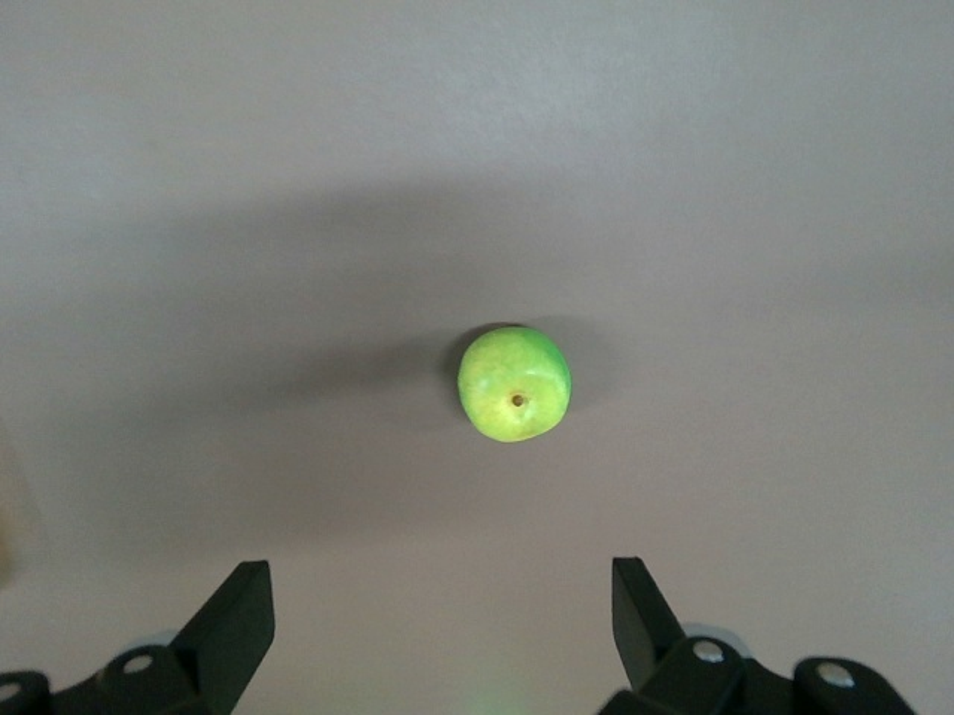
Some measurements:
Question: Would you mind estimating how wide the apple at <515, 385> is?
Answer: I'd put it at 3.2 in.

